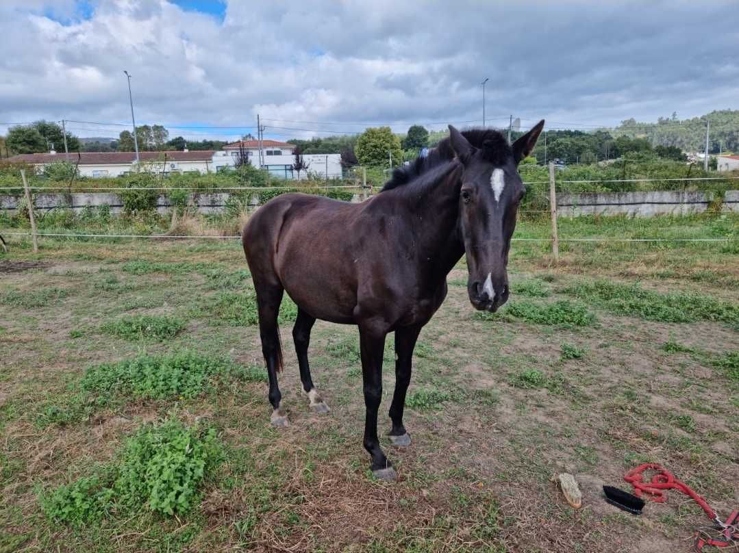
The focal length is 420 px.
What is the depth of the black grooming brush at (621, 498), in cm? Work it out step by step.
Edge pixels: (602, 487), (644, 505)
Actual span across the view ~ 26.7 cm
Span in the image = sqrt((644 - 602)**2 + (505 - 487)**2) = 46 px
Depth = focal length * actual span / span in the image = 420 * 26.7 / 46 = 243.8 cm
